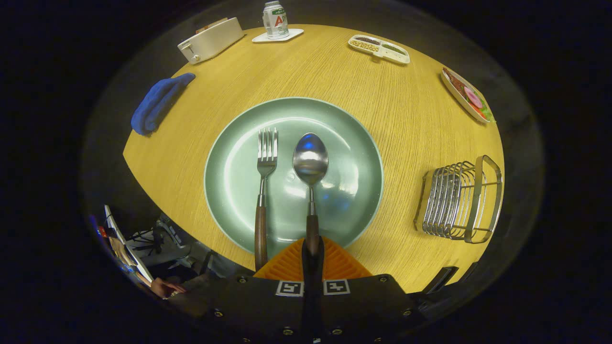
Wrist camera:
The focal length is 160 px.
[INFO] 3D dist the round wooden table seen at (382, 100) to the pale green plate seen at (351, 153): 12.9 cm
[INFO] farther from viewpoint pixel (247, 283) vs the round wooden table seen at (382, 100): The round wooden table seen at (382, 100)
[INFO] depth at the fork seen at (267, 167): 17.7 cm
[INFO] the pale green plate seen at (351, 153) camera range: 17.9 cm
